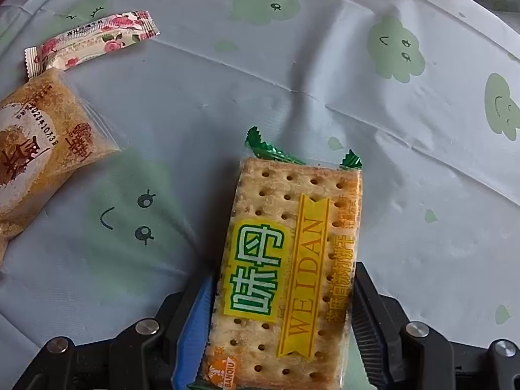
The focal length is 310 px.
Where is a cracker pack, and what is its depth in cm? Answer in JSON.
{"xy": [278, 331], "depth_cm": 9.5}
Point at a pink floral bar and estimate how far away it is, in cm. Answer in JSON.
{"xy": [69, 49], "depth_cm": 12.8}
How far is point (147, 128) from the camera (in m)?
0.14
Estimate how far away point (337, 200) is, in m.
0.11
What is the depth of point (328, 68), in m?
0.17
